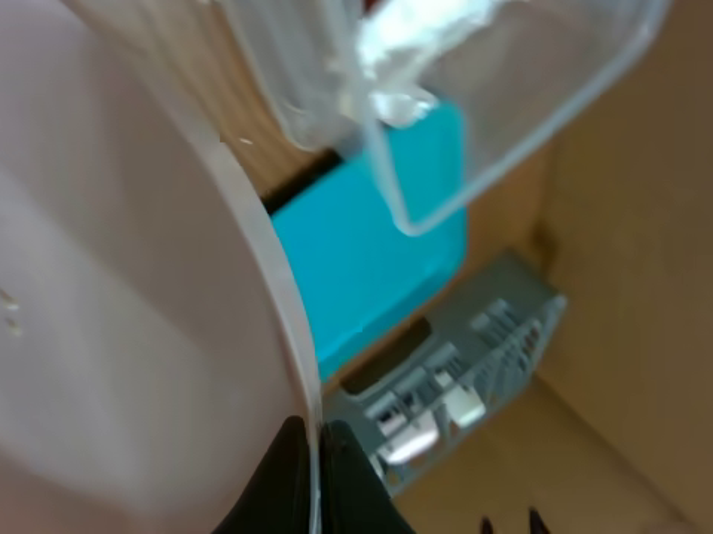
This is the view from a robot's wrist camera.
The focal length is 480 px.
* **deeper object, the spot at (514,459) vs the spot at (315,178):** The spot at (514,459).
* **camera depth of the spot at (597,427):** 1.095 metres.
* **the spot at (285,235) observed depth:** 0.365 metres.
